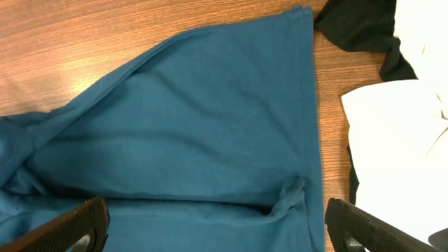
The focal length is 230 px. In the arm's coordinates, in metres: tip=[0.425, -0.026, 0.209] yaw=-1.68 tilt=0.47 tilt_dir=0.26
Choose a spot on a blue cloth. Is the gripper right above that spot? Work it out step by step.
Blue cloth: at (184, 139)
Going straight down, the gripper lands at: (251, 153)
Gap right in the image: about -0.097 m
Gap up in the image: about 0.016 m
Image right, in the arm's axes = (cos(yaw), sin(yaw)) = (cos(-1.68), sin(-1.68)) = (-0.109, -0.994)
Image up, in the arm's axes = (-sin(yaw), cos(yaw)) = (0.994, -0.109)
Move = gap right * image right + gap up * image up = -0.097 * (-0.109, -0.994) + 0.016 * (0.994, -0.109) = (0.026, 0.095) m
Target = tip + move = (0.425, -0.026) + (0.026, 0.095) = (0.451, 0.069) m
Distance to move = sqrt(0.026^2 + 0.095^2) = 0.098 m
Lined up (within 0.02 m)? 0.098 >= 0.02, so no
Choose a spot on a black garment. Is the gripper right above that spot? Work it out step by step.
Black garment: at (355, 22)
Going straight down, the gripper lands at: (251, 153)
Gap right in the image: about 0.124 m
Gap up in the image: about 0.161 m
Image right, in the arm's axes = (cos(yaw), sin(yaw)) = (cos(-1.68), sin(-1.68)) = (-0.109, -0.994)
Image up, in the arm's axes = (-sin(yaw), cos(yaw)) = (0.994, -0.109)
Move = gap right * image right + gap up * image up = 0.124 * (-0.109, -0.994) + 0.161 * (0.994, -0.109) = (0.147, -0.141) m
Target = tip + move = (0.425, -0.026) + (0.147, -0.141) = (0.572, -0.167) m
Distance to move = sqrt(0.147^2 + (-0.141)^2) = 0.204 m
Lined up (within 0.02 m)? 0.204 >= 0.02, so no
